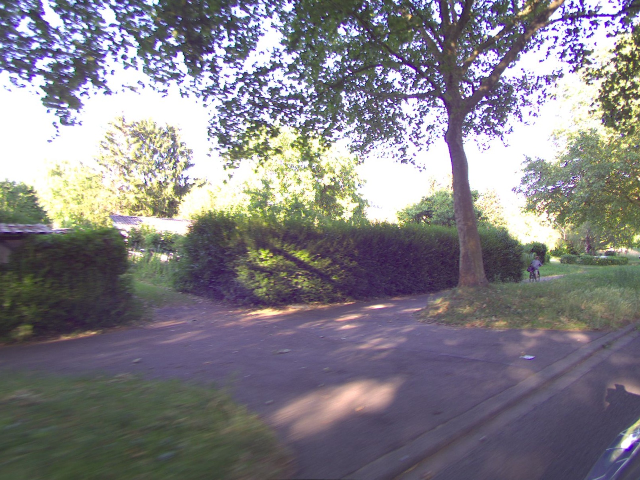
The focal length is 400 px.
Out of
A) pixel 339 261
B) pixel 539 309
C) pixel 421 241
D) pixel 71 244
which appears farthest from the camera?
pixel 421 241

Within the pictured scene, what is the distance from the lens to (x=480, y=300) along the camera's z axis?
953 cm

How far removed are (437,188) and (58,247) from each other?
3184 cm

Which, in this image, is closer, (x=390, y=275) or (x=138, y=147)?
(x=390, y=275)

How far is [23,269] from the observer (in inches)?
328

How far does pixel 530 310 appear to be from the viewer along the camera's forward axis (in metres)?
8.28

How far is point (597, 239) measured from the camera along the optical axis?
54806 millimetres

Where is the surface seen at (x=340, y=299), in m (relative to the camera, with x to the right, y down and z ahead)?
(0.72, 1.97, 13.78)

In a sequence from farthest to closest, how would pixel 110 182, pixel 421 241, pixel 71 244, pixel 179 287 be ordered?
pixel 110 182, pixel 421 241, pixel 179 287, pixel 71 244

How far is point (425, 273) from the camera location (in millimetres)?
16969

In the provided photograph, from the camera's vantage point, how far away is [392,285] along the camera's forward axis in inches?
617

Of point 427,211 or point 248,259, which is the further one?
point 427,211

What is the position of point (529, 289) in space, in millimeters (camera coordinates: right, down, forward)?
(5488, 1249, 10506)

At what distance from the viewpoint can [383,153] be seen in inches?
717

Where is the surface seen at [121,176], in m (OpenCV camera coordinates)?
(-26.83, -8.28, 53.06)

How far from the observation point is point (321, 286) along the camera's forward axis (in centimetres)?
1317

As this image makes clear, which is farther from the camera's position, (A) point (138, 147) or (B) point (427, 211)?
(A) point (138, 147)

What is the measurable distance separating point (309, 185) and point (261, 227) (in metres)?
34.6

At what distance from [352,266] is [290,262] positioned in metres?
2.84

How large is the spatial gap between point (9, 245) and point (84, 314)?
7.51 feet

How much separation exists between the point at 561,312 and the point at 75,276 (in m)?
10.3

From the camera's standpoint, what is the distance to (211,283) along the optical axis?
13413mm

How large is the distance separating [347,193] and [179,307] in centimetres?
4319
